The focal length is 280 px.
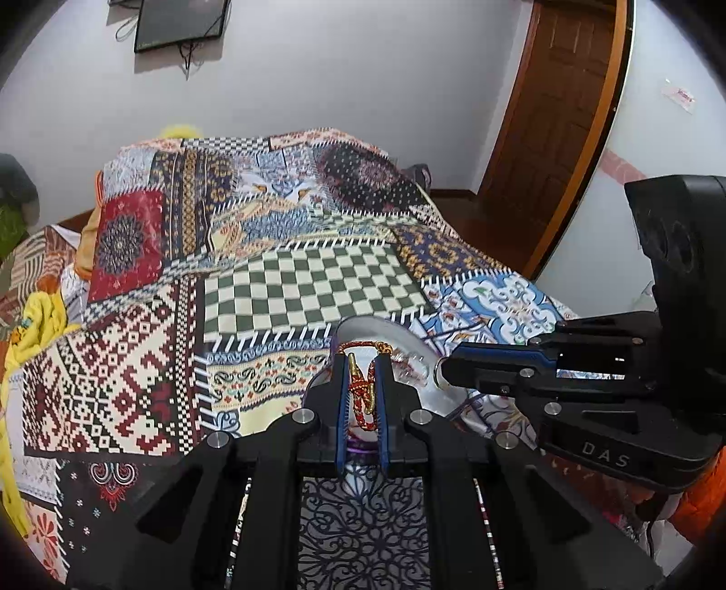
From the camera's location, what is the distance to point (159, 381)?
6.26 inches

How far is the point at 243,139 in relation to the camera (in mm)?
623

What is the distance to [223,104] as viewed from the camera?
0.941m

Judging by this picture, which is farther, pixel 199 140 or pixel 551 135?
pixel 551 135

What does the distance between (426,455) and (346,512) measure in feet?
0.302

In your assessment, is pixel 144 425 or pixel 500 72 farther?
pixel 500 72

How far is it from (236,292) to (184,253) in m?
0.264

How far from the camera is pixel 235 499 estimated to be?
5.4 cm

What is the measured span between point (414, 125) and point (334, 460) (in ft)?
5.942

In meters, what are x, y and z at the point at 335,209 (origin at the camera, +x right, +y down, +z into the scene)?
(-0.058, -0.167, 0.542)

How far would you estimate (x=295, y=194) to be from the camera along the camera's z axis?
53.2cm

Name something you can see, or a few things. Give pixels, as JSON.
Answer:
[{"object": "red-and-gold cord bracelet", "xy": [362, 390]}]

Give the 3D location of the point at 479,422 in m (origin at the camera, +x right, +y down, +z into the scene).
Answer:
(0.084, 0.095, 0.176)

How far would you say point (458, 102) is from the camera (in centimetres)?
146.3

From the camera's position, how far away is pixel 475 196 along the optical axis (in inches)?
81.89

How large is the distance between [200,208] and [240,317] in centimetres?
34.7

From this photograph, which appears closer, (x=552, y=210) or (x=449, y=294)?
(x=449, y=294)

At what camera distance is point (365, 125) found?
4.475 feet
